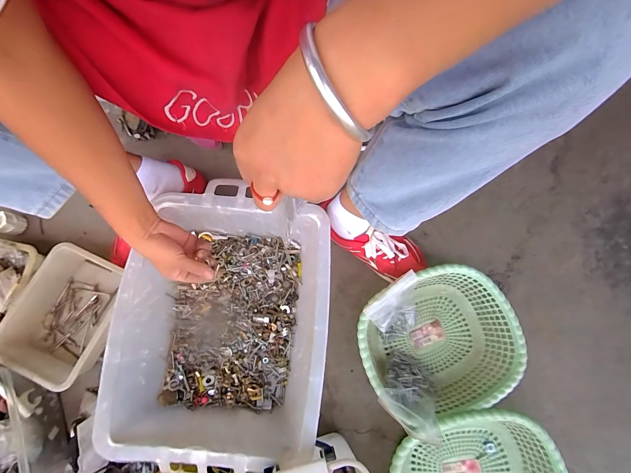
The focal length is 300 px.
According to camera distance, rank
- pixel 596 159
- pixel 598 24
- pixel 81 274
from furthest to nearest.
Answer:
pixel 596 159 → pixel 81 274 → pixel 598 24

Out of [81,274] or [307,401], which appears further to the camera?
[81,274]

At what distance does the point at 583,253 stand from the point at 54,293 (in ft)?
3.437

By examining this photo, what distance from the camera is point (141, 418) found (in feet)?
1.565

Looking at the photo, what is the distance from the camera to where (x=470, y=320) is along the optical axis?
1.882 feet

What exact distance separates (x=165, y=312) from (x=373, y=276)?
0.395 m

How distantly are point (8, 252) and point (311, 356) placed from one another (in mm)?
588

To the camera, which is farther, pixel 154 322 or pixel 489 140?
pixel 154 322

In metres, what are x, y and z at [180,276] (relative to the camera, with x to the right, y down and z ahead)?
(-0.205, 0.060, 0.445)

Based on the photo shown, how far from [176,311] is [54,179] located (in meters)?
0.282

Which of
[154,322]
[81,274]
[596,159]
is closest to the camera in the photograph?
[154,322]

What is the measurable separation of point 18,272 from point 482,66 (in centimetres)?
74.9

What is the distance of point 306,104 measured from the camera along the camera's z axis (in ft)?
0.496

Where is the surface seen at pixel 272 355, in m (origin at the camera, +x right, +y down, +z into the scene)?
(-0.080, 0.218, 0.546)

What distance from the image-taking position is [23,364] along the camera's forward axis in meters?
0.481

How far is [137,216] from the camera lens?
38.9cm

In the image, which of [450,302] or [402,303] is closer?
[402,303]

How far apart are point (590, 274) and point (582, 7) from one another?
0.639 m

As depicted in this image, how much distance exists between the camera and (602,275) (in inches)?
23.97

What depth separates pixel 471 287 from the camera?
0.557 m

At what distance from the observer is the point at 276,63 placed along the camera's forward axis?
0.349 meters

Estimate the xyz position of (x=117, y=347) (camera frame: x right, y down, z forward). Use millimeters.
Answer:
(-310, 173, 459)

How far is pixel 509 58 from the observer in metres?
0.190
